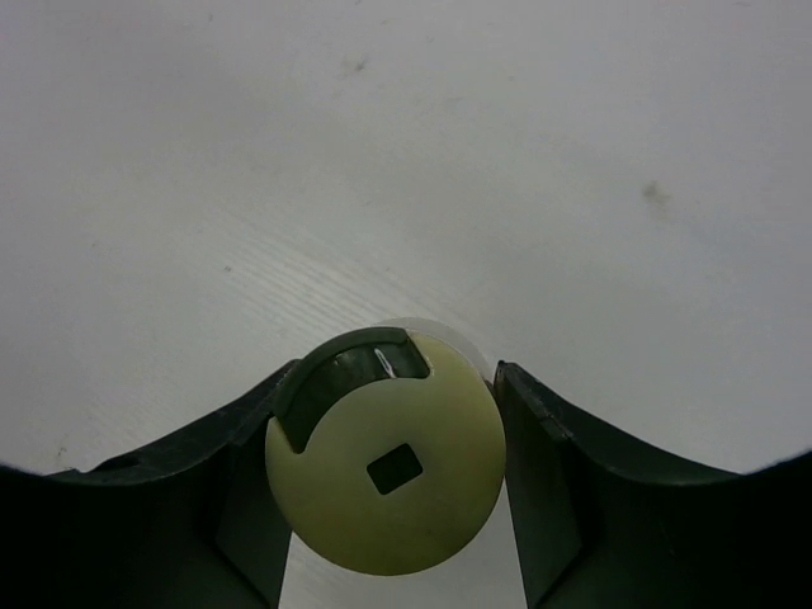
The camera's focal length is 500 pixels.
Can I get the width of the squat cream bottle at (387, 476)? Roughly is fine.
Looks like 5 centimeters.
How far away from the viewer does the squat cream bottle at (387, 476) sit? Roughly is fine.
9 centimeters or so.
